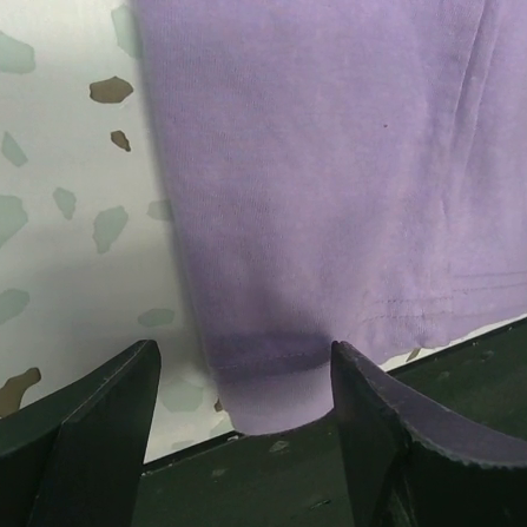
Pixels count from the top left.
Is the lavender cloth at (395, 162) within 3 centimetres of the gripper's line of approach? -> no
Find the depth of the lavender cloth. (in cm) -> 16.0
